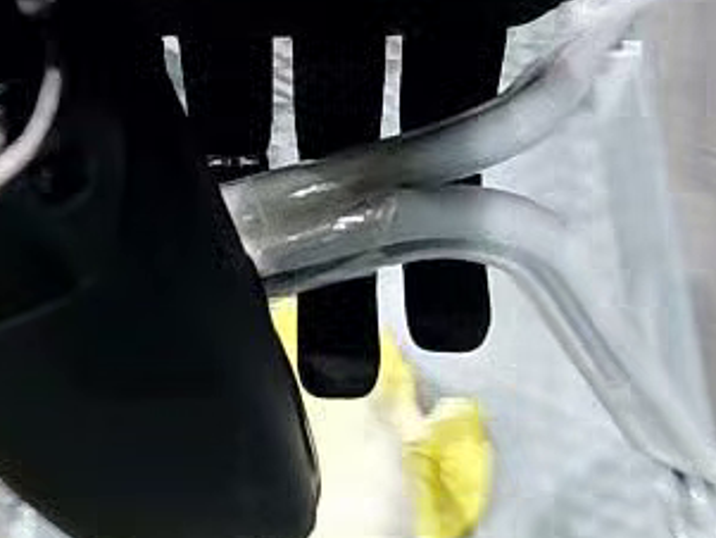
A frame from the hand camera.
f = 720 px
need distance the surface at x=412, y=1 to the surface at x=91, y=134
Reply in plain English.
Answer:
Roughly 3.1 centimetres.
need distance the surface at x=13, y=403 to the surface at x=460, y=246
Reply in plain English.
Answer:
Roughly 5.6 centimetres.
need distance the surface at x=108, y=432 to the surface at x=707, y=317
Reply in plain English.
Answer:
Roughly 66.4 centimetres.
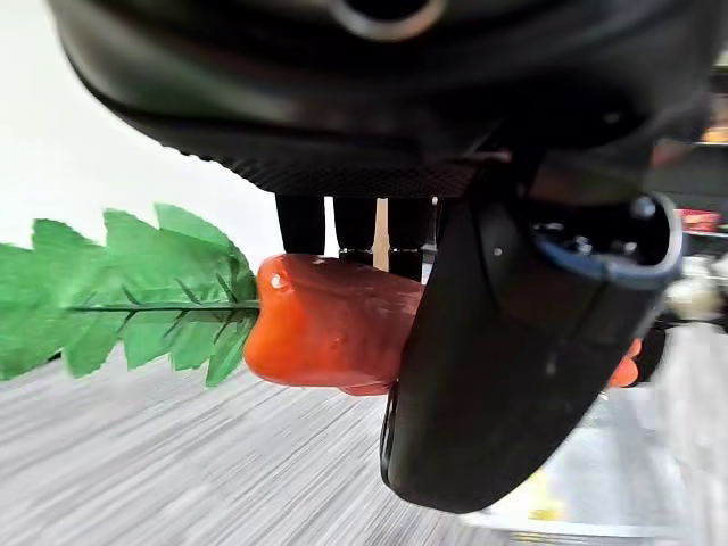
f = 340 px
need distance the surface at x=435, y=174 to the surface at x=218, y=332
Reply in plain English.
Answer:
Roughly 7.3 centimetres.
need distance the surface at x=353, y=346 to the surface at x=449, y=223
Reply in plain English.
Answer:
Roughly 4.3 centimetres.
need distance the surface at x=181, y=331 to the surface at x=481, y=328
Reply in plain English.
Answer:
Roughly 7.9 centimetres.
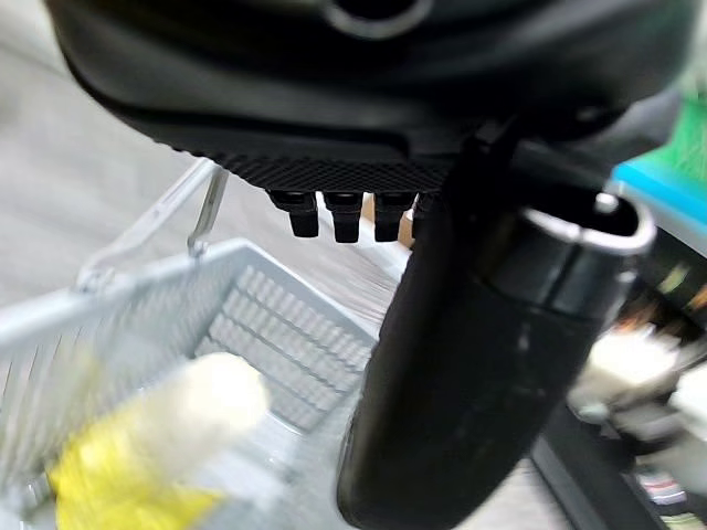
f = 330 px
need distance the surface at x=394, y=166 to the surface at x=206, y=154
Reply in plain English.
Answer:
Roughly 4.1 centimetres.
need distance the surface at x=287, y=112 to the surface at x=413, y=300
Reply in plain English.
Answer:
Roughly 4.1 centimetres.
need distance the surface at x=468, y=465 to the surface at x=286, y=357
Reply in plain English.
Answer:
Roughly 34.8 centimetres.
